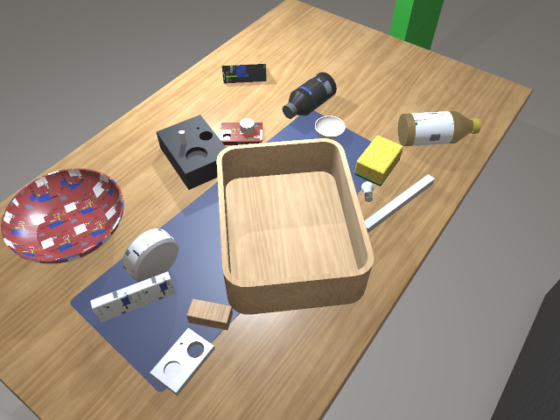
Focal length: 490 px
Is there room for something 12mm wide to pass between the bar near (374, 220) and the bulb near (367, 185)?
yes
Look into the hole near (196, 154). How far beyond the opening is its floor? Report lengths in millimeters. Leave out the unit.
10
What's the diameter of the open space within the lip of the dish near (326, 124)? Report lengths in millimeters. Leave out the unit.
59
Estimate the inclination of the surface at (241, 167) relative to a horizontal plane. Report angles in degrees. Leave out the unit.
90
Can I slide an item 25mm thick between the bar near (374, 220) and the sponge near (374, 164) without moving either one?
yes
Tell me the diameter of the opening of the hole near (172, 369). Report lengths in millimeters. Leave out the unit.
25
